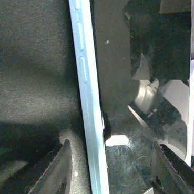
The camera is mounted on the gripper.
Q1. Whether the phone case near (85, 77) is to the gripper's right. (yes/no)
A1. No.

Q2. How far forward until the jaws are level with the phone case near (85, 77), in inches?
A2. 0.5 in.

